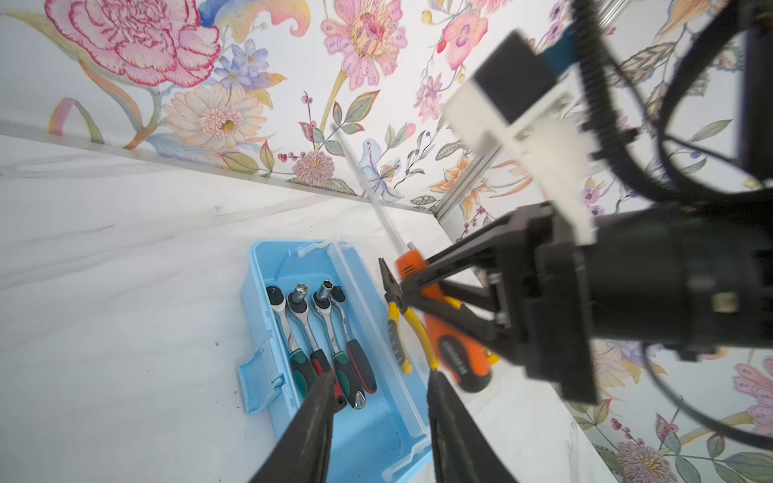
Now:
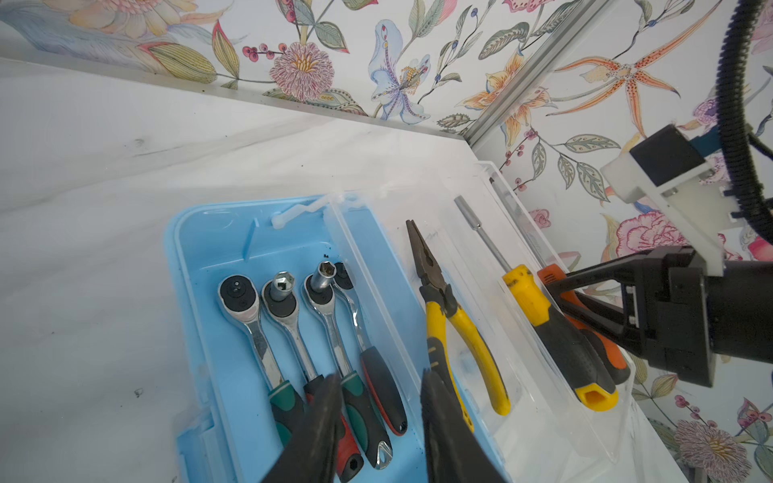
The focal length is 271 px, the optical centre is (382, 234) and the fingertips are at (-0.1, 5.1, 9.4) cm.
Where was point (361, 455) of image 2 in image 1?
[345, 398]
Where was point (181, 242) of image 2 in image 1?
[252, 258]
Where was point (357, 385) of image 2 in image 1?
[343, 358]
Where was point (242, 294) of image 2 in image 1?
[276, 296]
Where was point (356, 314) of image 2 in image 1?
[344, 318]
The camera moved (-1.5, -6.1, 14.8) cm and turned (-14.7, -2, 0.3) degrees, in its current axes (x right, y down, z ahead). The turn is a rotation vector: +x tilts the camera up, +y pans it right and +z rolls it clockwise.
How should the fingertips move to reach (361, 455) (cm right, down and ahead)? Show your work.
In image 1: (345, 398)
Lens distortion: small
Corrected for the turn = (345, 398) rotated by (14.7, 2, -0.3) degrees = (359, 314)
Shift in y = 314 - 455 = -141 px
Pixels from centre = 314 - 234 = 80 px
Depth = (focal length * move down - pixels from centre * move ahead) / shift = (271 * (-6.1) - 80 * 14.8) / (-141) = (-1653.1 - 1184) / (-141) = -2837.1 / (-141) = 20.1 cm
Right of the camera ≈ -1.6 cm
Down from the camera ≈ 15.3 cm
Offset = (right, down, depth) - fingertips = (-1.6, 15.3, 20.1) - (-0.1, 5.1, 9.4) = (-1.5, 10.2, 10.7) cm
Between the fingers? no
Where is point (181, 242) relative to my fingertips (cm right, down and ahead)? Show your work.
In image 1: (252, 258)
Lens distortion: small
Corrected for the turn = (252, 258) rotated by (14.7, 2, -0.3) degrees = (262, 189)
Shift in x = 262 - 181 = 81 px
Pixels from centre = 262 - 382 = -120 px
Depth = (focal length * move right - pixels from centre * move ahead) / shift = (271 * (-1.5) - (-120) * 14.8) / 81 = (-406.5 - (-1776)) / 81 = 1369.5 / 81 = 16.9 cm
Right of the camera = (x - centre x) * depth / focal length = (181 - 382) * 16.9 / 271 = -12.5 cm
Down from the camera = (y - centre y) * depth / focal length = (242 - 234) * 16.9 / 271 = 0.5 cm
Offset = (right, down, depth) - fingertips = (-12.5, 0.5, 16.9) - (-0.1, 5.1, 9.4) = (-12.4, -4.6, 7.5) cm
Between the fingers? no
